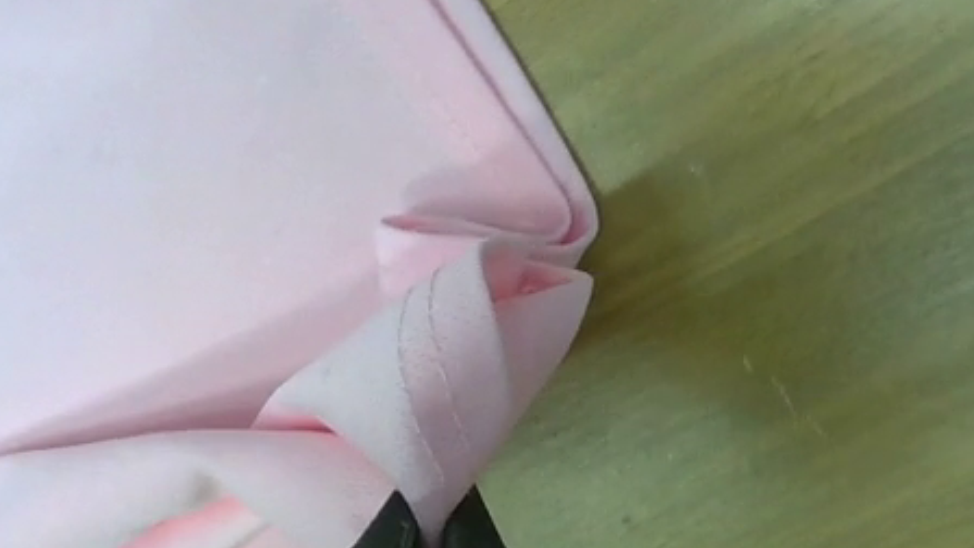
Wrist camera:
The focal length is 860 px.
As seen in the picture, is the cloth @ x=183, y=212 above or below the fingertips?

above

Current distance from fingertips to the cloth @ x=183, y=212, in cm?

roughly 10.8 cm

